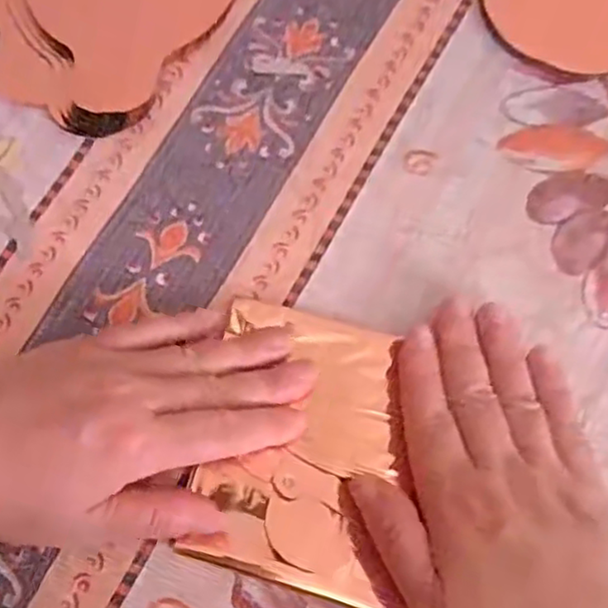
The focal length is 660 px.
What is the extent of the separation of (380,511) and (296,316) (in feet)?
0.310

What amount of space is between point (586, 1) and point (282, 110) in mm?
165

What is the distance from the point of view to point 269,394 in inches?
11.24

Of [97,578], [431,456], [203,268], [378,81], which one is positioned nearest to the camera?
[97,578]

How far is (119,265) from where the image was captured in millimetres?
303

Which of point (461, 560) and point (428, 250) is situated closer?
point (461, 560)

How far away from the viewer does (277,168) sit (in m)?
0.338

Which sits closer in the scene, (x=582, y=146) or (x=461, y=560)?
(x=461, y=560)

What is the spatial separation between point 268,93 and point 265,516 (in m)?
0.209

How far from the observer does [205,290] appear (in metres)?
0.306

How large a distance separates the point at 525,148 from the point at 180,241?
17.4 cm

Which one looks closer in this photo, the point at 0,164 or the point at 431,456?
the point at 431,456

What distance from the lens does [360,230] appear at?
1.089 feet

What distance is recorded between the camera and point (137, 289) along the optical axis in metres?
0.299

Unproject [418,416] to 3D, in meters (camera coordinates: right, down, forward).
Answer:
(0.046, 0.048, 0.287)

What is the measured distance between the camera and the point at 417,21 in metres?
0.382

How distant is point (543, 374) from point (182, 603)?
18.0cm

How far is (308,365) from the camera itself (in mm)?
299

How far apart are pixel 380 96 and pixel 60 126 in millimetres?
159

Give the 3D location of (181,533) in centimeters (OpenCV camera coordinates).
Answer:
(-5.0, 9.5, 25.8)

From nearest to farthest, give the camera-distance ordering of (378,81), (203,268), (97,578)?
1. (97,578)
2. (203,268)
3. (378,81)

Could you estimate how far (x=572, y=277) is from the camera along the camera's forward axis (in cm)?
34.0

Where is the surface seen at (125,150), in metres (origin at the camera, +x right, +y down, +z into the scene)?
(-0.089, -0.074, 0.326)
